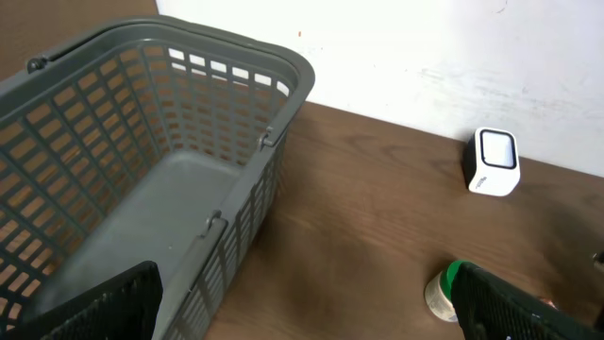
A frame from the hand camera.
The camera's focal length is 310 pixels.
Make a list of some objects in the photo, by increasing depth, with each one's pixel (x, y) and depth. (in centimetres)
white container with green lid: [438, 291]; 44.4 cm
gray plastic basket: [124, 144]; 50.9 cm
white and black cube: [490, 162]; 60.6 cm

